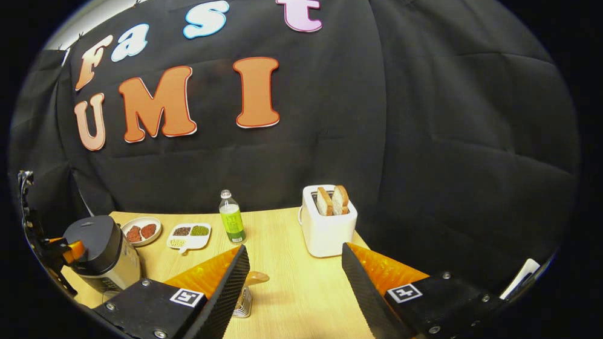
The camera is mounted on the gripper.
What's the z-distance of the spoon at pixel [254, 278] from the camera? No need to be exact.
26 centimetres

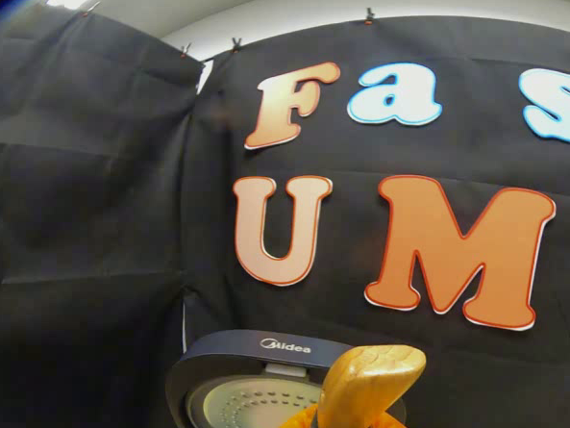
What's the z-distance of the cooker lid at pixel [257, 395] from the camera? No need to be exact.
23 centimetres

